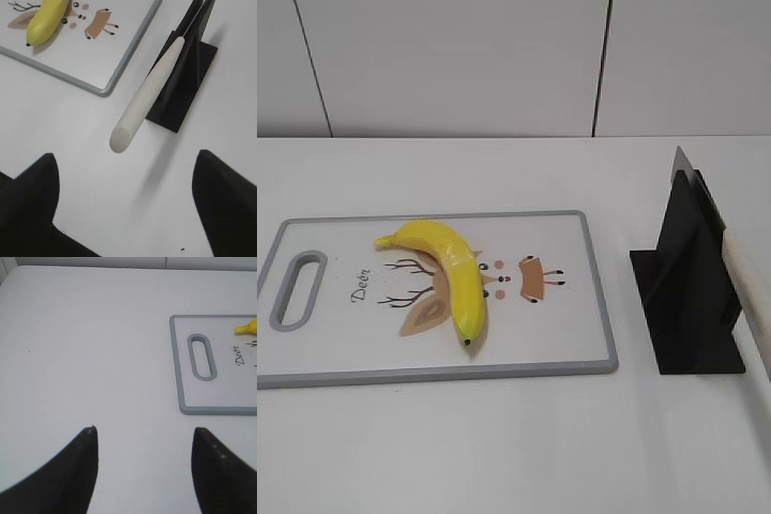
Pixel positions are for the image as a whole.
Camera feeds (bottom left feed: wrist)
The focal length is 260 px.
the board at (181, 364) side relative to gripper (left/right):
right
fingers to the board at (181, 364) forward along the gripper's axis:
32.6 centimetres
